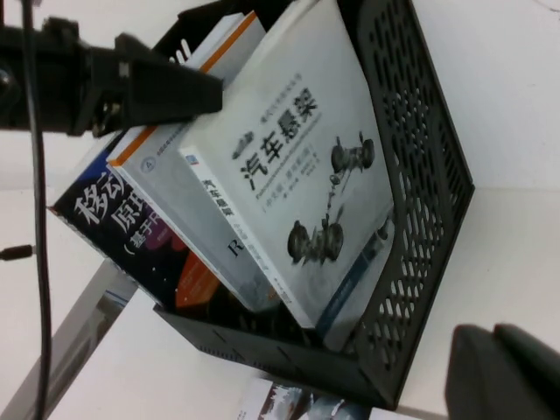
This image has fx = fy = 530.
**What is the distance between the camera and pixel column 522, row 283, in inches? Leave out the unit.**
19.0

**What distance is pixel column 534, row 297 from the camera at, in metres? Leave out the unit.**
0.468

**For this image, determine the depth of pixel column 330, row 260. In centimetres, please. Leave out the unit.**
42.6

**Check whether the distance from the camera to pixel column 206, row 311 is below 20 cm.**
no

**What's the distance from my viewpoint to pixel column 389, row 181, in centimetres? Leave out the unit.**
43.9

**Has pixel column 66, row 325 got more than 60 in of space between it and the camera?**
no

